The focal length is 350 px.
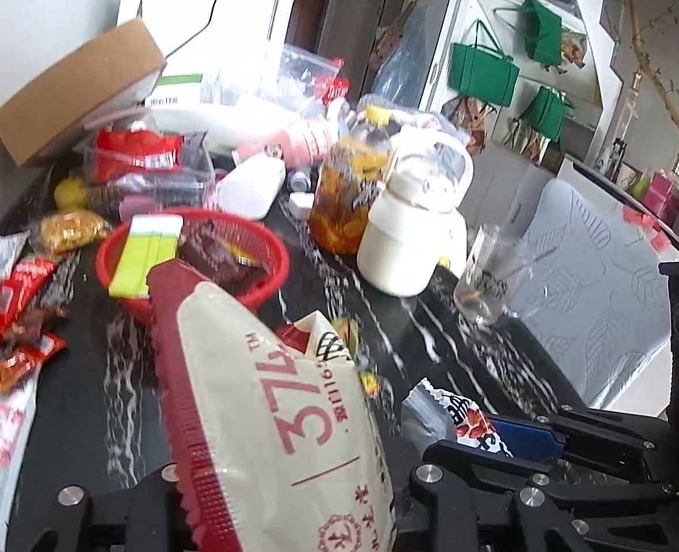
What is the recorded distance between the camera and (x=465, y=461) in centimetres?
11.5

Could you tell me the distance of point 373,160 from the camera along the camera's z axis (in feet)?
1.362

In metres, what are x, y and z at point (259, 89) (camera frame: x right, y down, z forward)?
(-0.149, -0.380, 0.630)

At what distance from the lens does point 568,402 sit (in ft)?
1.189

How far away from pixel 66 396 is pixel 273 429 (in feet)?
0.824

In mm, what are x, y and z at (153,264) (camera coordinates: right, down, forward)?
(-152, -12, 264)

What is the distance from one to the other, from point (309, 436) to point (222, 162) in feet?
2.252

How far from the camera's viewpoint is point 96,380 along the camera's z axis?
0.733ft

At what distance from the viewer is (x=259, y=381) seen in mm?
63

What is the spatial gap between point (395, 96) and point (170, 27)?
5.359ft

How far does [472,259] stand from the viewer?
42.8 cm

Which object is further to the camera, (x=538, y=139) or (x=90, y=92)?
(x=538, y=139)

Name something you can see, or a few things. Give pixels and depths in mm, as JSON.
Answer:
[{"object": "cardboard box", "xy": [81, 93], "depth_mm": 303}]

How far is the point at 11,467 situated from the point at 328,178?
0.450 m

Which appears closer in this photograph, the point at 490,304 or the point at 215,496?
the point at 215,496

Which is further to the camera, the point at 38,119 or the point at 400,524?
the point at 38,119

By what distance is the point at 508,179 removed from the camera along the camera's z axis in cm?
209.9

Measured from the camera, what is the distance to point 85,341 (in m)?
0.249
